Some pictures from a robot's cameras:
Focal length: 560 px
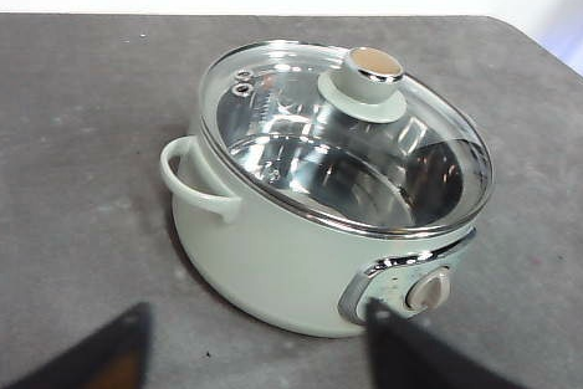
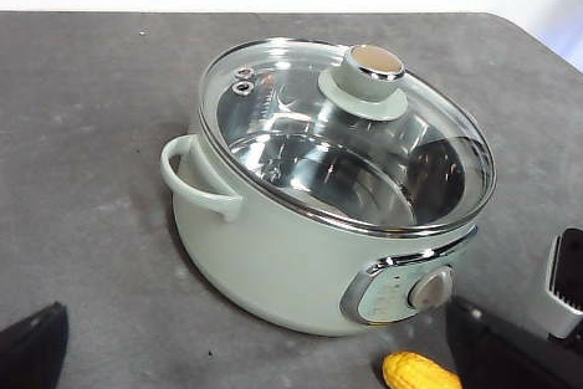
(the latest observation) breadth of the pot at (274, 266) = 20 cm
